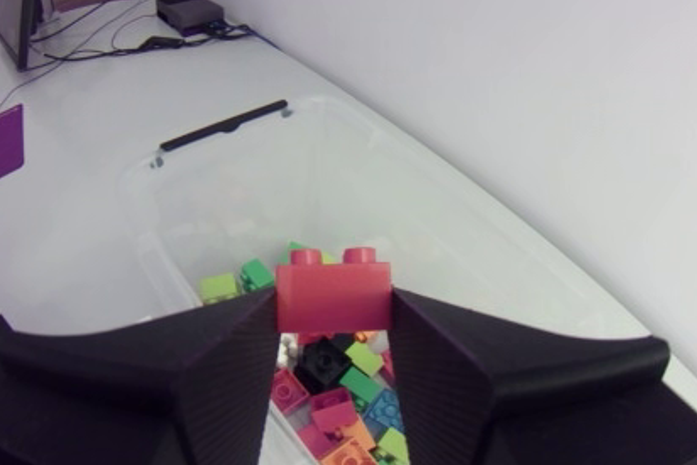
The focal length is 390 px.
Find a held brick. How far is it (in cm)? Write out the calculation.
Location: (334, 286)
Edge pixels: (332, 263), (334, 334)
Apparent size = √((334 - 332)² + (334 - 263)²) = 71 px
Actual size ≈ 2.0 cm
Depth = focal length · actual size / apparent size = 390 · 2.0 / 71 = 11.0 cm
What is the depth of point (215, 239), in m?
0.314
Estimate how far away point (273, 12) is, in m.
0.768
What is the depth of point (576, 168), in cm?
41.5
